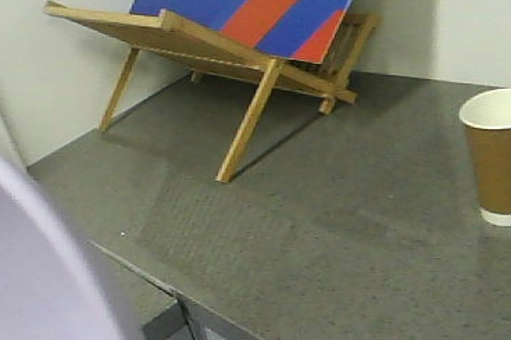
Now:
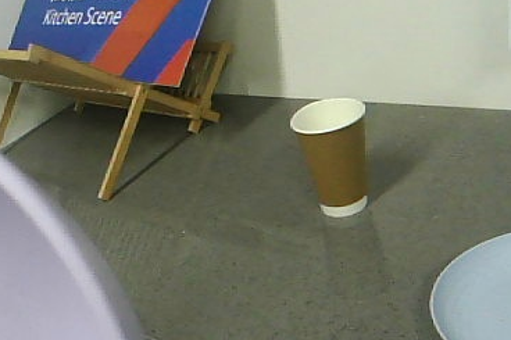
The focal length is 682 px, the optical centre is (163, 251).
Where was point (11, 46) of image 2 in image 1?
[133, 10]
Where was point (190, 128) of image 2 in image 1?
[322, 108]
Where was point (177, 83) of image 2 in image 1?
[318, 60]
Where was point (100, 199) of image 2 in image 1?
[218, 181]
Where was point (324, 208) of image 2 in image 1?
[485, 214]
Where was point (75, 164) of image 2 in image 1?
[192, 140]
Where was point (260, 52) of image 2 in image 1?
[410, 27]
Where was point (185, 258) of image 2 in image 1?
[315, 257]
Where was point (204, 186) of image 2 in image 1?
[337, 176]
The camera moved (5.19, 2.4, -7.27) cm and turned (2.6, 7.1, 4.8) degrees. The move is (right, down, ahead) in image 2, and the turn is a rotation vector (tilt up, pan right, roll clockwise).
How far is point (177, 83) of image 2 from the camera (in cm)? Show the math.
Same point in image 1: (318, 60)
Lens distortion: small
Corrected for the turn = (318, 60) rotated by (-2.6, -7.1, -4.8) degrees = (215, 88)
Shift in x = 215 - 177 = 38 px
Pixels from centre = 215 - 163 = 52 px
Depth = (focal length · move right - pixels from centre · move ahead) / shift = (682 · 5.19 - 52 · (-7.27)) / 38 = (3539.58 - (-378.04)) / 38 = 3917.62 / 38 = 103.1 cm
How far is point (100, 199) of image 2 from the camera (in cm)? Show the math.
Same point in image 1: (218, 181)
Lens distortion: small
Corrected for the turn = (218, 181) rotated by (-2.6, -7.1, -4.8) degrees = (129, 211)
Shift in x = 129 - 100 = 29 px
Pixels from centre = 129 - 163 = -34 px
Depth = (focal length · move right - pixels from centre · move ahead) / shift = (682 · 5.19 - (-34) · (-7.27)) / 29 = (3539.58 - 247.18) / 29 = 3292.4 / 29 = 113.5 cm
